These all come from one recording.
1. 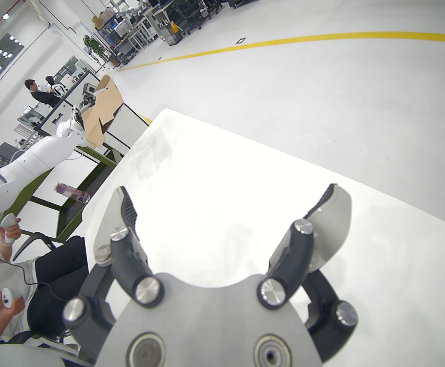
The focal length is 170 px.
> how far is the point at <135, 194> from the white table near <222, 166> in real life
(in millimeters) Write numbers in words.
three hundred twenty-five millimetres
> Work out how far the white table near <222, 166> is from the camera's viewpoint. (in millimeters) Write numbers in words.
four hundred four millimetres
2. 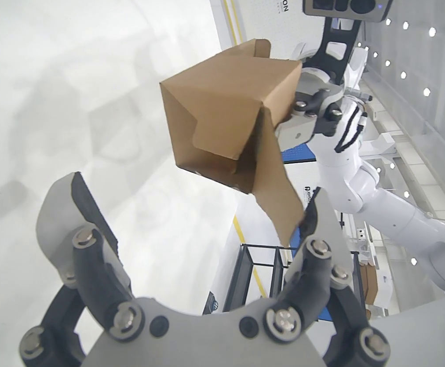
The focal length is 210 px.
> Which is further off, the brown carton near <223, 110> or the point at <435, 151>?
the point at <435, 151>
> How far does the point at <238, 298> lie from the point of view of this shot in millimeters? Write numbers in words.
two thousand fifty-six millimetres
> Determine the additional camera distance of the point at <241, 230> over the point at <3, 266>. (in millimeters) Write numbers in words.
two thousand three hundred twenty-six millimetres
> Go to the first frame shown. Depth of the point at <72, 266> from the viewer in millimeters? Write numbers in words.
six hundred eighty-four millimetres
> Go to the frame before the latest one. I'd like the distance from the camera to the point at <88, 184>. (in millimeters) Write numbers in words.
one thousand ninety millimetres
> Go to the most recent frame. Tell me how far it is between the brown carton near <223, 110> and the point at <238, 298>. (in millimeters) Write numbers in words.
two thousand two hundred fifty-four millimetres
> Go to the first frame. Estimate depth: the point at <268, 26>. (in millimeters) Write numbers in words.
one thousand nine hundred seventy millimetres
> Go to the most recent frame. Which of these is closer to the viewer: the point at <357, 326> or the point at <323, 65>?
the point at <357, 326>
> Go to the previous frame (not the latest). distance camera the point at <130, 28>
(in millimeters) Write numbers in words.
four thousand one hundred ninety-seven millimetres
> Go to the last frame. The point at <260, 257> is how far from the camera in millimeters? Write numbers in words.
two thousand six hundred thirty-one millimetres
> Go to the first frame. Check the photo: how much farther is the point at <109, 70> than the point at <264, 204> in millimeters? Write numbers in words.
four thousand seven hundred eleven millimetres
